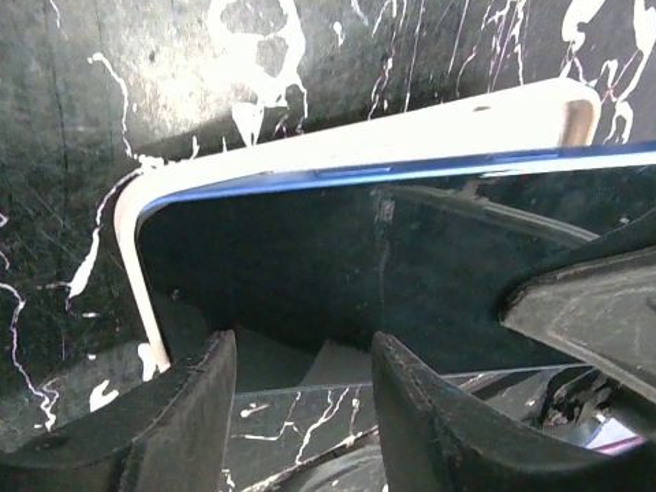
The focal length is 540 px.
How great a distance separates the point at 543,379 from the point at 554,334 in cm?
22.3

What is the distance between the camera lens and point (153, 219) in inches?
4.77

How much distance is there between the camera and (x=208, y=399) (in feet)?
0.367

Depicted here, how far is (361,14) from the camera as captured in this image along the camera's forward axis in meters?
0.145

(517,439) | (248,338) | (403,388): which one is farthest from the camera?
(248,338)

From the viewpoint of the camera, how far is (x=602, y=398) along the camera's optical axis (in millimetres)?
403

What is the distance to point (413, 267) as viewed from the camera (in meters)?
0.138

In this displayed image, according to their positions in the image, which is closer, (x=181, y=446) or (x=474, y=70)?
(x=181, y=446)

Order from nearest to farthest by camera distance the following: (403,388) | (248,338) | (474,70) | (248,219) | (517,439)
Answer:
(517,439) < (403,388) < (248,219) < (248,338) < (474,70)

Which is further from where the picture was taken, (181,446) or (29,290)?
(29,290)

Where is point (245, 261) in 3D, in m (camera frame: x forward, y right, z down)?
(0.130, -0.020, 0.004)

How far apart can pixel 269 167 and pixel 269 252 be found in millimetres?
24

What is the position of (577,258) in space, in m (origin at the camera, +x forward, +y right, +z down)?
(0.144, 0.066, 0.004)

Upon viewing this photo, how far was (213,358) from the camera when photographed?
119 millimetres

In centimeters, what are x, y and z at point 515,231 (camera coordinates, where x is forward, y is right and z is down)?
(13.6, 4.7, -0.3)

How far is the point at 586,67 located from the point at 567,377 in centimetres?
22.7

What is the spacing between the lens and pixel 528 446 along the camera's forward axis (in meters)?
0.072

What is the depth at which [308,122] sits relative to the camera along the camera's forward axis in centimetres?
15.0

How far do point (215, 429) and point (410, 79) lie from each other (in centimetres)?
11.4

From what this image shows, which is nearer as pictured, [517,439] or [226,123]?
[517,439]

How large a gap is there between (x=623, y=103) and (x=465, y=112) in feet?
0.346

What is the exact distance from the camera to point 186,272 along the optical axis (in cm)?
12.9
